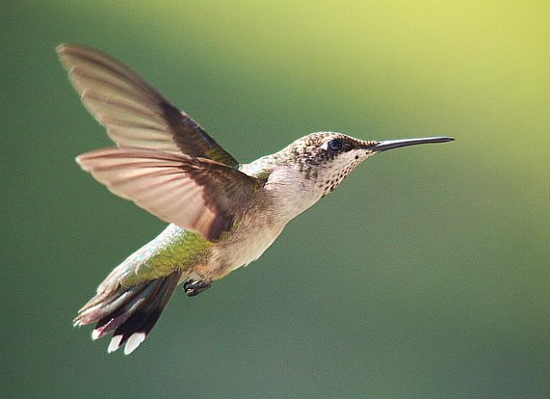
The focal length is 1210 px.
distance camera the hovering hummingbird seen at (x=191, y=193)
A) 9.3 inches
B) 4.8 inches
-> A
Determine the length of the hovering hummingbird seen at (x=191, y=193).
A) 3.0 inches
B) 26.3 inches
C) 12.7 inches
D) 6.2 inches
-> A
